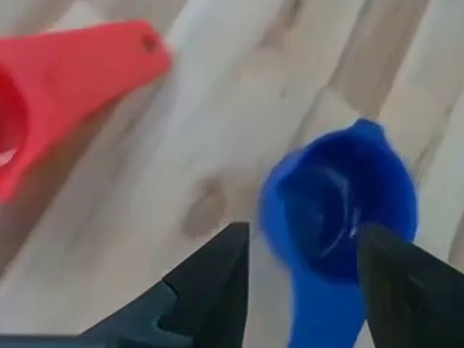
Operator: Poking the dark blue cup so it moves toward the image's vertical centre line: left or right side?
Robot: right
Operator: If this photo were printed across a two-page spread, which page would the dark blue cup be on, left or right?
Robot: right
